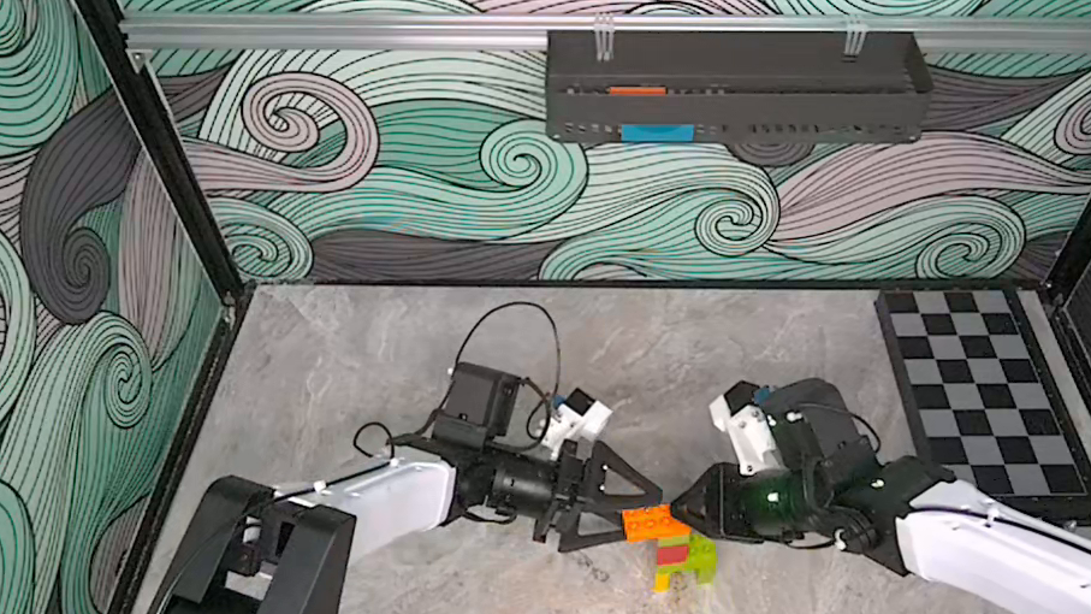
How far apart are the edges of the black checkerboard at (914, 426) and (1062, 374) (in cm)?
20.7
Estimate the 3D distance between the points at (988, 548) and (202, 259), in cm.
105.3
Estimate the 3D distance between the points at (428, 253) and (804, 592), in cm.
67.8
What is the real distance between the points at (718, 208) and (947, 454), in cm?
43.3
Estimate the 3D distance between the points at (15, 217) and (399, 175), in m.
0.448
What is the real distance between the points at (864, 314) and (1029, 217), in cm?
25.7
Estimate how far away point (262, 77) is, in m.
1.034
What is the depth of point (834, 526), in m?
0.659
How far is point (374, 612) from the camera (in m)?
0.927
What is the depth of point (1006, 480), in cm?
98.8
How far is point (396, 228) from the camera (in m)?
1.230
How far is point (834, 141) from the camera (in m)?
1.112
